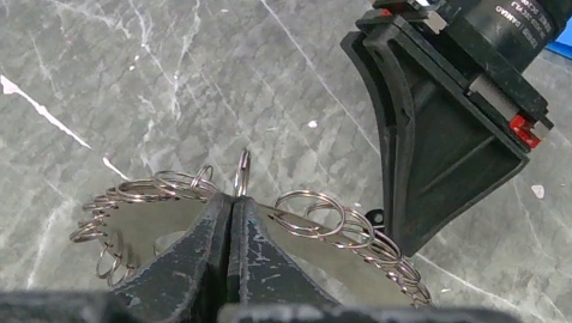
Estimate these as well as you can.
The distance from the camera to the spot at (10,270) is 0.31 m.
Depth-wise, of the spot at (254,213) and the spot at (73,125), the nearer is the spot at (254,213).
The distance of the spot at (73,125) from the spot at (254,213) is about 0.28 m.
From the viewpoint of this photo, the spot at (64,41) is 0.40 m away.
